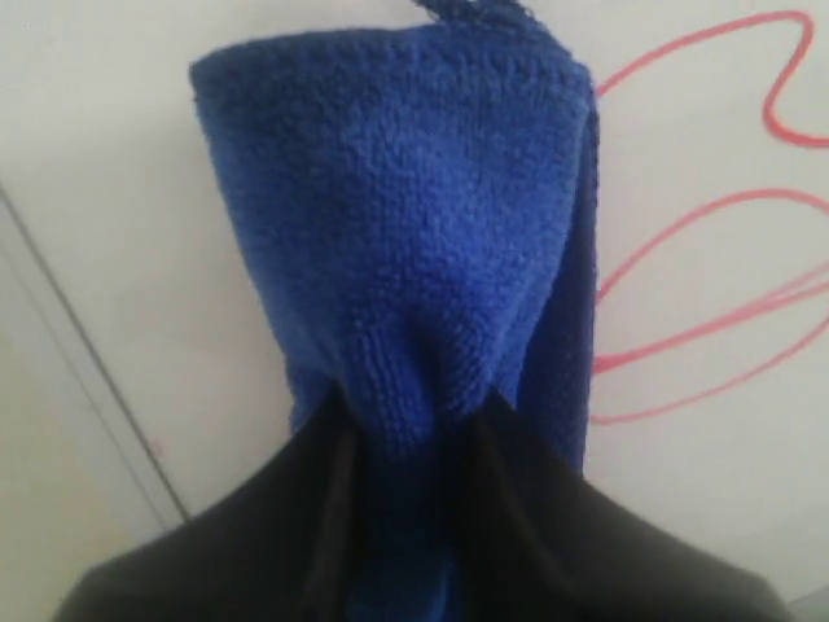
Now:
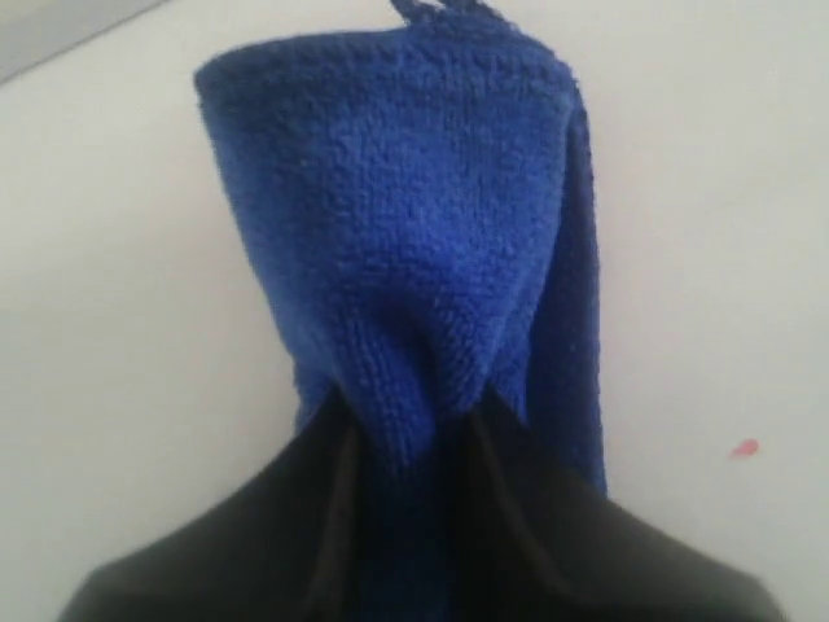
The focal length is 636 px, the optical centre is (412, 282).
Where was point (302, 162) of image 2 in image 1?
moved
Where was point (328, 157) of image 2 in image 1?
moved
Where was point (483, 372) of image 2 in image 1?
moved
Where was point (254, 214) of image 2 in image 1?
moved
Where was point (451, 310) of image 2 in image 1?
moved
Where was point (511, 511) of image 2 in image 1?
on the gripper
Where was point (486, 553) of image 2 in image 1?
on the gripper
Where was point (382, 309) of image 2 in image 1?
moved
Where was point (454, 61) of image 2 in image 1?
moved
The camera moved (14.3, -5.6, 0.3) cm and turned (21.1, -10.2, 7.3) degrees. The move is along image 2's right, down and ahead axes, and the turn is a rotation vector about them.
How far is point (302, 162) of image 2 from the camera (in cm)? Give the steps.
Match in image 1: it moved, so can't triangulate
Estimated depth ≈ 10.2 cm
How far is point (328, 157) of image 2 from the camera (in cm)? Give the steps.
Match in image 1: it moved, so can't triangulate
Estimated depth ≈ 10.1 cm
